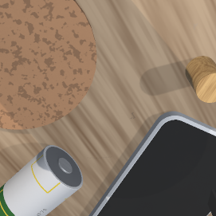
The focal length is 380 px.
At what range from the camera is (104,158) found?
25.0 cm

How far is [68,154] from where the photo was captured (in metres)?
0.244

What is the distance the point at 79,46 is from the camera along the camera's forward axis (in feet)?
0.671

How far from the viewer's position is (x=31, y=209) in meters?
0.224

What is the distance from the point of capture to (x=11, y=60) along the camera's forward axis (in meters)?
0.205

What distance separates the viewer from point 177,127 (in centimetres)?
23.2

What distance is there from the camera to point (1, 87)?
0.699 feet

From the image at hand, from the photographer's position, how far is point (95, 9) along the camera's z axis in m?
0.199
